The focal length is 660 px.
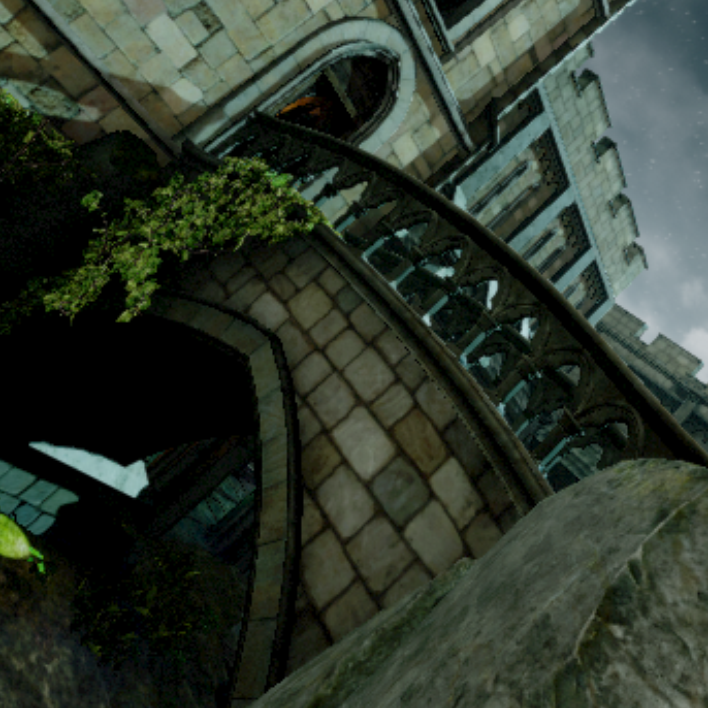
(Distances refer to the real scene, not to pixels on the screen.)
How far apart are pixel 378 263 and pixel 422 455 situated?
6.61 meters

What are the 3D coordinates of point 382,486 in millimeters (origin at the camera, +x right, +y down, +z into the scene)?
(292, 1062, 5907)

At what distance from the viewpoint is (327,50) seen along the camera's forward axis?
34.7 feet

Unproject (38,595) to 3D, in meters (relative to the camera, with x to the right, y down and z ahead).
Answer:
(-4.63, 3.47, 11.80)

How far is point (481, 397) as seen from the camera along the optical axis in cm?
566

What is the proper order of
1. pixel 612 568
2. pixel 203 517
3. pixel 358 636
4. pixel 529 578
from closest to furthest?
pixel 612 568, pixel 529 578, pixel 358 636, pixel 203 517

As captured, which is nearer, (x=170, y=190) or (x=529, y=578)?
(x=529, y=578)

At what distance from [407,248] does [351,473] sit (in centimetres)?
1047

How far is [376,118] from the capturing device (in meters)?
11.8

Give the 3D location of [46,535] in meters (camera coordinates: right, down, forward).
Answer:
(-4.85, 2.77, 12.46)

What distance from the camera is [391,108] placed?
11766mm

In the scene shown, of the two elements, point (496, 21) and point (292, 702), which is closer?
point (292, 702)

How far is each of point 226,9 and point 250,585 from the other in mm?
7913

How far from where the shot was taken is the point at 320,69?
1077 centimetres

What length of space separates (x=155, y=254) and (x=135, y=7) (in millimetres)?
3683

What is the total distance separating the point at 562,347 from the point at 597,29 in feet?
35.5

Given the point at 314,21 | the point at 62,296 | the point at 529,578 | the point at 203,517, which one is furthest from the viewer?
the point at 203,517

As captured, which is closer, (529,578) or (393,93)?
(529,578)

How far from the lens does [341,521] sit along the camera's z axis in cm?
594

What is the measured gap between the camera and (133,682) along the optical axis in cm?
1297

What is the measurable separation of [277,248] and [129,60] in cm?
389

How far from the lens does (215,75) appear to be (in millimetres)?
10106

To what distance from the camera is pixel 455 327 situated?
413 inches
